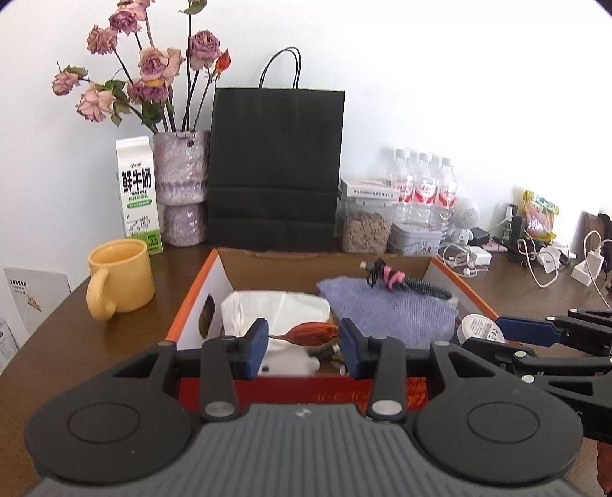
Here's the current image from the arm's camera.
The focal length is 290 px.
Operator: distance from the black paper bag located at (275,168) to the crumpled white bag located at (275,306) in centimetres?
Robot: 32.8 centimeters
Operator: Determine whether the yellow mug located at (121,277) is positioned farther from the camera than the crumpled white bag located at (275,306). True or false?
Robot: true
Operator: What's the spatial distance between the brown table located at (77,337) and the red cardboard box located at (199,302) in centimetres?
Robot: 19.4 centimeters
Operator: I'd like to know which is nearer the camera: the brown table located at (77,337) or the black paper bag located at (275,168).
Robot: the brown table
